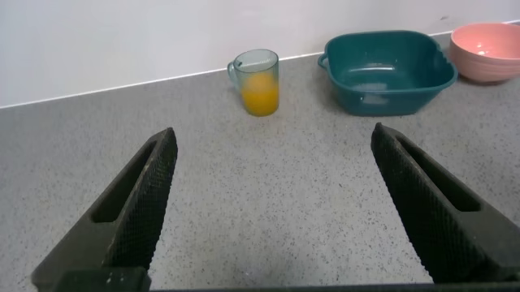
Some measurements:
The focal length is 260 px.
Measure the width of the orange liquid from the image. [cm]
Roughly 7.1 centimeters.
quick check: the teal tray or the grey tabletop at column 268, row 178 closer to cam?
That's the grey tabletop.
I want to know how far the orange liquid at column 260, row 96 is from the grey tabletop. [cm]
Best guess: 16.2 centimeters.
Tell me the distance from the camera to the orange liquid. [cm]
About 49.5 centimeters from the camera.
